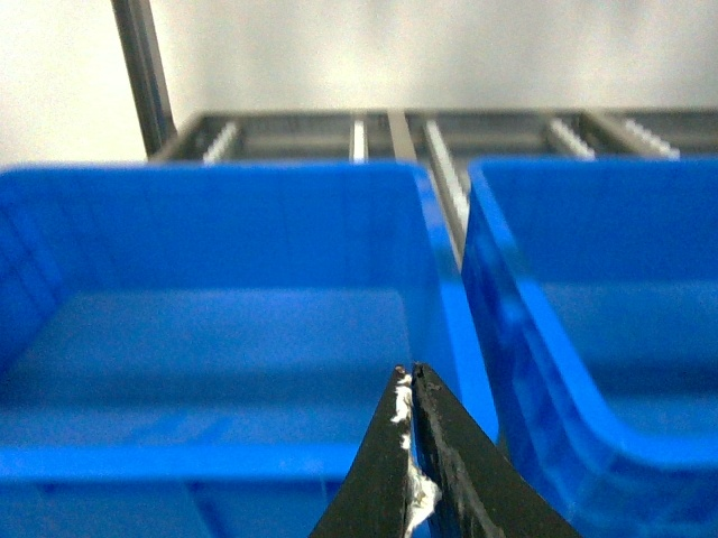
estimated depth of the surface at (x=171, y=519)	0.225 m
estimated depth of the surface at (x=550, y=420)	0.264 m
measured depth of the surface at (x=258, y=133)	1.007 m
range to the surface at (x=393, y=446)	0.074 m
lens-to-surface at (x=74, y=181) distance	0.443 m
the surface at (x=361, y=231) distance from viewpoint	0.477 m
